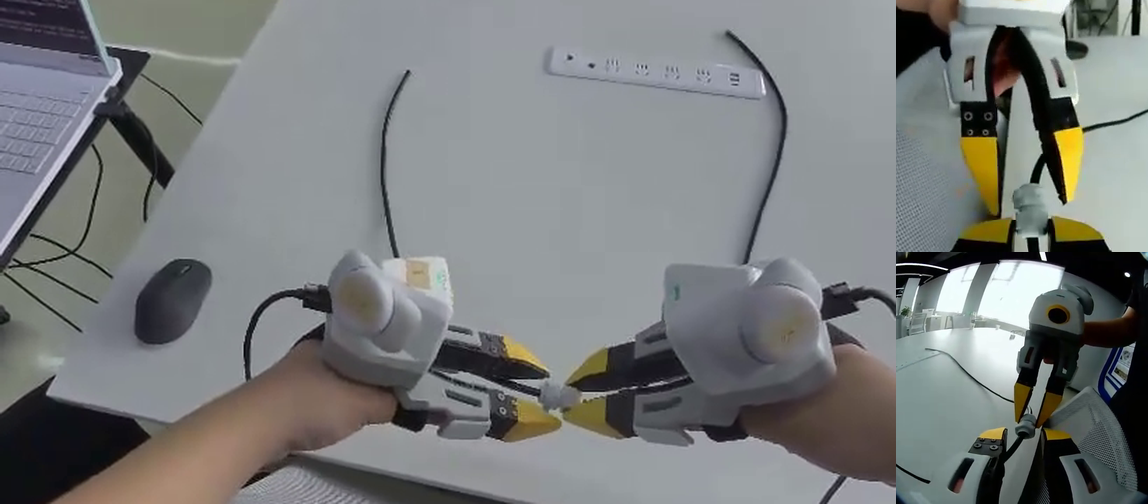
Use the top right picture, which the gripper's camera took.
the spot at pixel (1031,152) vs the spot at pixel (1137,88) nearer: The spot at pixel (1031,152)
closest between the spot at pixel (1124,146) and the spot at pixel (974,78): The spot at pixel (974,78)
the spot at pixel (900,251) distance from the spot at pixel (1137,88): 45 cm
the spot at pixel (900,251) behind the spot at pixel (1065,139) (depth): 3 cm
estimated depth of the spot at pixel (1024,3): 12 cm
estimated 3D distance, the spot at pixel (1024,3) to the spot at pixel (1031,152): 23 cm
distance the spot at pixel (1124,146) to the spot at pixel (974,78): 25 cm
